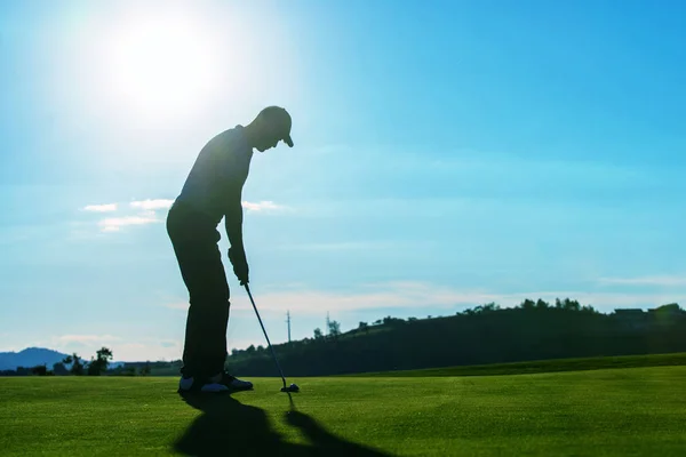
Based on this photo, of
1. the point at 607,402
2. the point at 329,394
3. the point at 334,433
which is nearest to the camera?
the point at 334,433

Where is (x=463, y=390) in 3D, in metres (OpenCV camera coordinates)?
(1.22, 1.63, 7.59)

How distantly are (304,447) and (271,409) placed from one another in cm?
194

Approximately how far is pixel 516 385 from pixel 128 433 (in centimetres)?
465

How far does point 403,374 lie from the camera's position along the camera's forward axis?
104ft

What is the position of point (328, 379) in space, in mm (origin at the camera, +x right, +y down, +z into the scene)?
(-211, 2231, 11094)

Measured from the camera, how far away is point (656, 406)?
5.67m

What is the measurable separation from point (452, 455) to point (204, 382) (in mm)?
5055

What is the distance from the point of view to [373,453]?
12.5 feet

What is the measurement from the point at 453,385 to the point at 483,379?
3.85 feet

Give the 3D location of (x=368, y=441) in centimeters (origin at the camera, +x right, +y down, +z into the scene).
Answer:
(14, 118, 417)

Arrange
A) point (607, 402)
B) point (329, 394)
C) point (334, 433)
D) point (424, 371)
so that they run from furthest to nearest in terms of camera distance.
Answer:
point (424, 371)
point (329, 394)
point (607, 402)
point (334, 433)

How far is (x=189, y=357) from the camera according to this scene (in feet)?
27.5

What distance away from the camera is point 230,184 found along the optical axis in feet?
27.4

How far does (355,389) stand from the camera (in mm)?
8250

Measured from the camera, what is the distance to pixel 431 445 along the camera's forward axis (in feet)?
13.2

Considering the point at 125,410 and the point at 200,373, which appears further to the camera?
the point at 200,373

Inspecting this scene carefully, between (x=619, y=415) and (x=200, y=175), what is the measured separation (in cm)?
515

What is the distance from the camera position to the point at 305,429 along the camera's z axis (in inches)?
186

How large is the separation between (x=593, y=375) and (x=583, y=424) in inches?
237

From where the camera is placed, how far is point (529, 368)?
1183 inches

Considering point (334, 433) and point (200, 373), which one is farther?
point (200, 373)

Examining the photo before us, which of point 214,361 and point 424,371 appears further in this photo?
point 424,371
